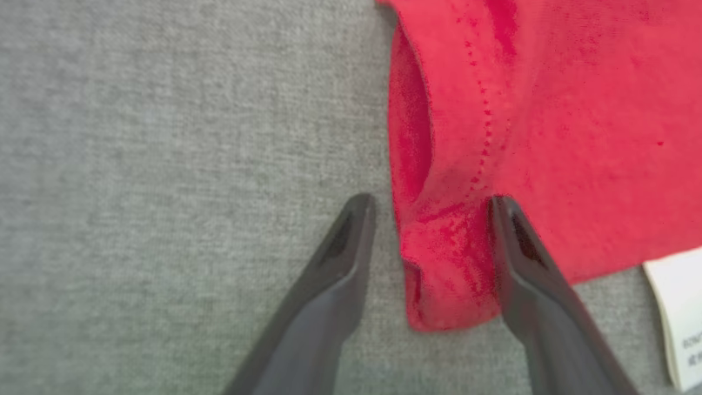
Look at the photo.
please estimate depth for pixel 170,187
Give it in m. 0.093 m.
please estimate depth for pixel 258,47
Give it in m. 0.101 m.
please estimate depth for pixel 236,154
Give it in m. 0.096 m.
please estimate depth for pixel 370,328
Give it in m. 0.093 m.
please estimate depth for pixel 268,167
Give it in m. 0.096 m.
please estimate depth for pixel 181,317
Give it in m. 0.089 m.
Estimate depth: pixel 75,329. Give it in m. 0.087 m.
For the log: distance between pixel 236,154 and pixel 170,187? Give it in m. 0.014 m.
